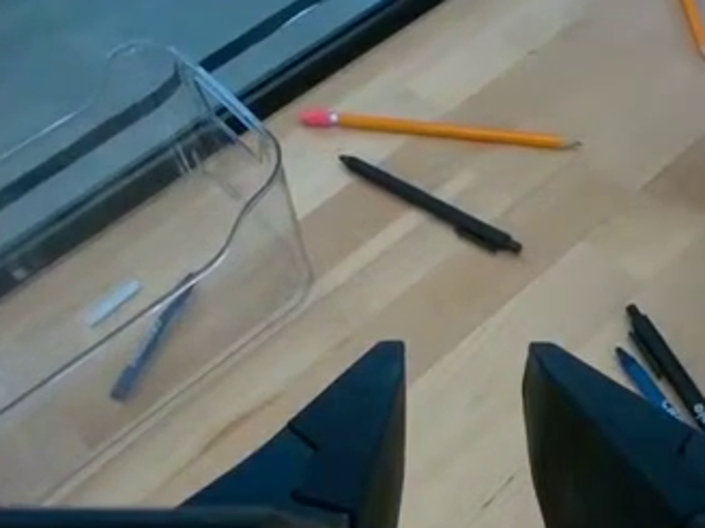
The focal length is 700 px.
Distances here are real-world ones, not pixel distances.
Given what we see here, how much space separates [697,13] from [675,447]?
520mm

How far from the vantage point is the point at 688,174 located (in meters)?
0.418

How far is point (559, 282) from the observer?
15.51 inches

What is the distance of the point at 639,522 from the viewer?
0.064 m

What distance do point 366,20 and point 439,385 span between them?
0.313 m

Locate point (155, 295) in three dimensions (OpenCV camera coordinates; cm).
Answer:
(-12.3, 2.0, 45.0)

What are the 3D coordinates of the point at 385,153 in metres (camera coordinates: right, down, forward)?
(0.024, -0.077, 0.482)

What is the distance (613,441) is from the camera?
0.070 metres

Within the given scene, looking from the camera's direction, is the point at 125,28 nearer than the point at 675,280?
No

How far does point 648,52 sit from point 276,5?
72.43 inches

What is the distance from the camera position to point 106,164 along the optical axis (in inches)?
19.83

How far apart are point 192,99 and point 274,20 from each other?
1.672 metres

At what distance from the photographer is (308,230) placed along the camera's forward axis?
456mm

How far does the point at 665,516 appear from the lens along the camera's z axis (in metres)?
0.059

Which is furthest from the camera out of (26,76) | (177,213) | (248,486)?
(26,76)

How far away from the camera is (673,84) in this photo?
46.4cm

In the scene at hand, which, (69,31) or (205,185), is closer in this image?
(205,185)
